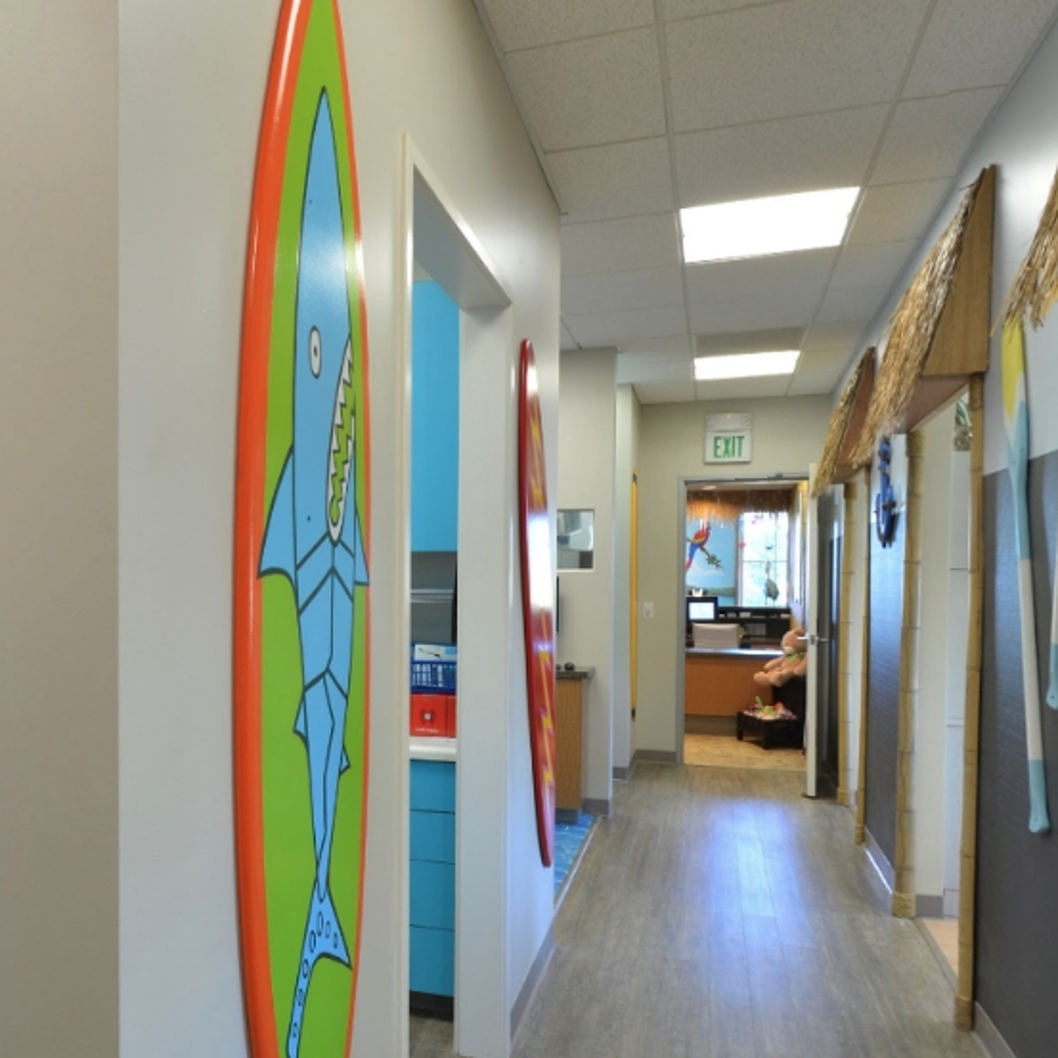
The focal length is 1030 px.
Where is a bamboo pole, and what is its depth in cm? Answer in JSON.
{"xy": [972, 708], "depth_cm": 336.6}
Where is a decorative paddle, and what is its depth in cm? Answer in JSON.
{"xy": [1022, 527], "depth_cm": 292.1}
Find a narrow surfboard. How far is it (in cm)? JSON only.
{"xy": [538, 599], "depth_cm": 367.8}
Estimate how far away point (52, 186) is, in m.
1.439
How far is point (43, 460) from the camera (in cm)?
144.7
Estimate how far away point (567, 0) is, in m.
2.819
